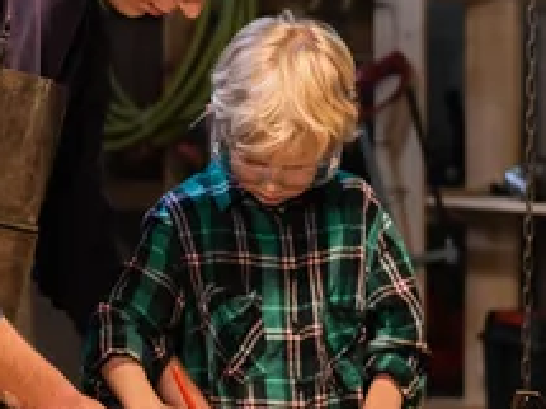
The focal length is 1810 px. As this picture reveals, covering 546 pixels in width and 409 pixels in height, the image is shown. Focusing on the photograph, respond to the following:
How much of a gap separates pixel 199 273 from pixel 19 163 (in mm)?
471

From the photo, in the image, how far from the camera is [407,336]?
115 inches

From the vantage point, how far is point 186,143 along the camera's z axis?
5.21 meters

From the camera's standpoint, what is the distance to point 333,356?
2.95m

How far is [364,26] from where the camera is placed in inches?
212

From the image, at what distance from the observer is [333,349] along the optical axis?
2.94 meters

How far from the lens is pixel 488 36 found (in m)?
5.03

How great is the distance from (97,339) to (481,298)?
229 cm

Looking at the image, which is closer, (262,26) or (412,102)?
(262,26)

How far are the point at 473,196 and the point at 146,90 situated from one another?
4.18ft

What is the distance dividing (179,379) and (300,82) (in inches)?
19.8

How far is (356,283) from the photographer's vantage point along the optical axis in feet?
9.63

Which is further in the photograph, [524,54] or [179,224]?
[524,54]

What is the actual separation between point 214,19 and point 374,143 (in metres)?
0.69

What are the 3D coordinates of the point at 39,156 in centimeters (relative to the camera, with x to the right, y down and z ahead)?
(-34, -7, 259)

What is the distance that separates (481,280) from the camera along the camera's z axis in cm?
498

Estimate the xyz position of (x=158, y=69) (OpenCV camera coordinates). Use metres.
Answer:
(-0.35, -0.41, 5.57)

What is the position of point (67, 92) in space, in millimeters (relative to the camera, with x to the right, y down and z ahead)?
(-305, -166, 2681)

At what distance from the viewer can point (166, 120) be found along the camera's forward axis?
5.07 meters

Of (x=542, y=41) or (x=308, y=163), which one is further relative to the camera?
(x=542, y=41)

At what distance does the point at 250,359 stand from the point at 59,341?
8.48ft
